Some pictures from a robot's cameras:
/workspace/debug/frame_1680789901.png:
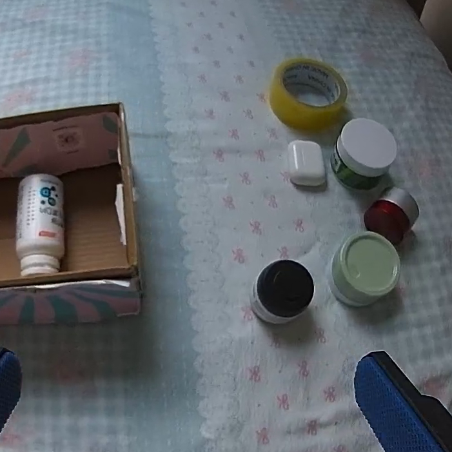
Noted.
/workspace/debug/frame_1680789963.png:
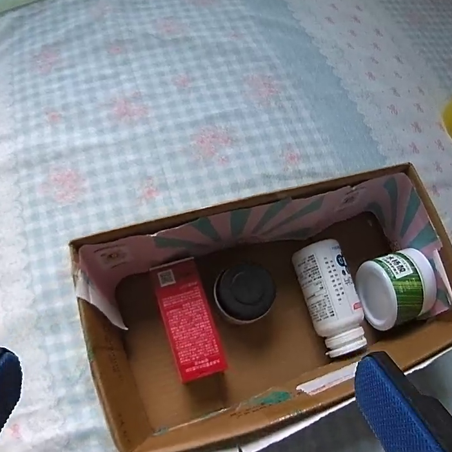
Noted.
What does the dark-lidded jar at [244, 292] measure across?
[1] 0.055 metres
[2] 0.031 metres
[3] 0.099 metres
1

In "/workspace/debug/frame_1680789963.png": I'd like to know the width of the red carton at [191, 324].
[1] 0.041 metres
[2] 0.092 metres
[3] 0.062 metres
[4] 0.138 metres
1

